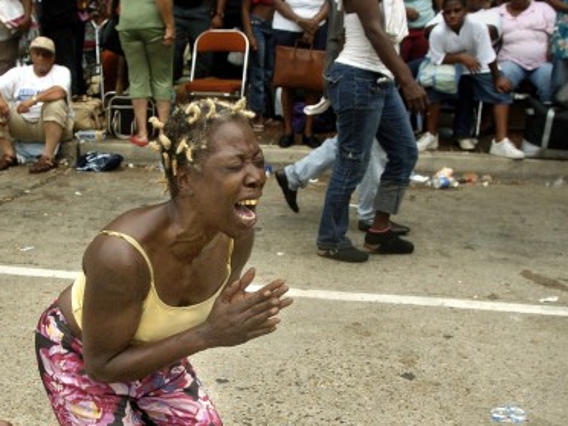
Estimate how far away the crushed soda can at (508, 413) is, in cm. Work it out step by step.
Edge pixels: (490, 414), (526, 414)
Actual size ≈ 14.7 cm
Apparent size = 526 − 490 = 36 px
Focal length ≈ 840 px
Depth = focal length × actual size ÷ apparent size = 840 × 14.7 ÷ 36 = 343.0 cm
